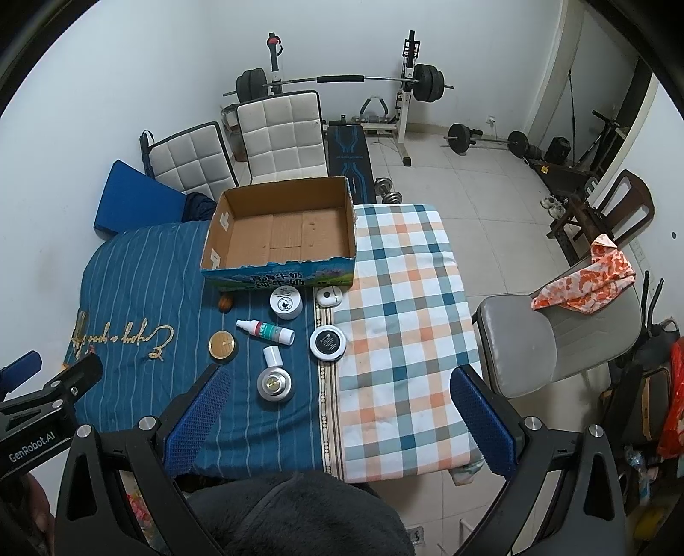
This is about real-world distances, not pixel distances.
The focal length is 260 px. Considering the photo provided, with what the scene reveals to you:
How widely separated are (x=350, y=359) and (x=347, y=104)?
207.0 centimetres

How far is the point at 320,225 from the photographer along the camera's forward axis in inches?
25.47

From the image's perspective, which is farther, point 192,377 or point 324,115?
point 324,115

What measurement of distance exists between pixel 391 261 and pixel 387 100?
6.156ft

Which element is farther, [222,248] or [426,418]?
[222,248]

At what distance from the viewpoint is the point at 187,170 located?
93.8 cm

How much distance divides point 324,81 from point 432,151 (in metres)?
1.069

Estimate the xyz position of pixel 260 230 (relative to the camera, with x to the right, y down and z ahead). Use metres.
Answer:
(-0.203, -0.153, 0.644)

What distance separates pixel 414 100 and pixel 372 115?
0.405 m

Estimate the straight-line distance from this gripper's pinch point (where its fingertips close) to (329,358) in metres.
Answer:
0.367

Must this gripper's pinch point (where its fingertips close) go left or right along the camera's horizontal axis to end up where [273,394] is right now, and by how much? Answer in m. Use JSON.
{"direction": "left", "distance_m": 0.117}

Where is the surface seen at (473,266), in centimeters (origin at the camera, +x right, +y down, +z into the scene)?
(78.2, -13.9, 140.2)

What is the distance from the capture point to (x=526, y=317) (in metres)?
0.808

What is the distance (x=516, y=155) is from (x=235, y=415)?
2.991 meters

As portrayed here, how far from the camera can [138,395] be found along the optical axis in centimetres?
44.9

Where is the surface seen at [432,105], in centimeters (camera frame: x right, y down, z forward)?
(80.8, -161.0, 178.5)

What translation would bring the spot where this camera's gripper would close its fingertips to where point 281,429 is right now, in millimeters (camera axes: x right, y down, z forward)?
(-110, 223, 306)

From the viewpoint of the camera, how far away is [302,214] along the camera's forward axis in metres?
0.664

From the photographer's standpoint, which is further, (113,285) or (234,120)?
(234,120)

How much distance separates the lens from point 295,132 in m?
1.034

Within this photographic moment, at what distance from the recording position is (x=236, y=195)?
59.0 cm

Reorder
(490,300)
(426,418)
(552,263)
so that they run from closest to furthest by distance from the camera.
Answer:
(426,418) < (490,300) < (552,263)

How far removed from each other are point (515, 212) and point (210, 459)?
2.203m

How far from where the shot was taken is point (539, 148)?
193.3 cm

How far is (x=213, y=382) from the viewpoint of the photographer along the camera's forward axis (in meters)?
0.099

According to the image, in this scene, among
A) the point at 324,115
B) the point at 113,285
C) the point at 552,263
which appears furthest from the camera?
the point at 324,115

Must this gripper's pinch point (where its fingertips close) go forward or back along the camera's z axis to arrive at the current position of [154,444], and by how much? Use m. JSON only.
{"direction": "back", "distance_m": 0.069}
